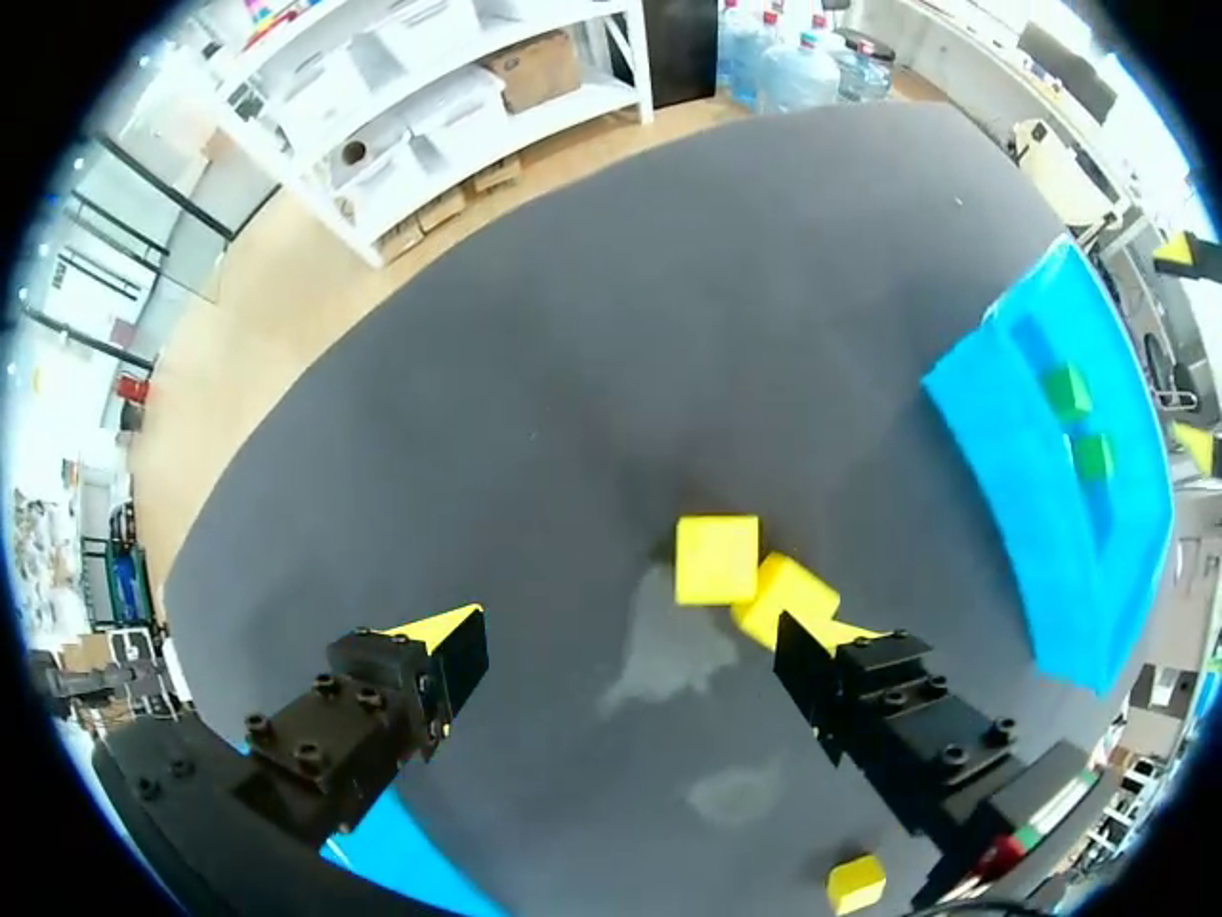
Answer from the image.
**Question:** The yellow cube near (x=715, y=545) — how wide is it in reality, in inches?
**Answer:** 1.2

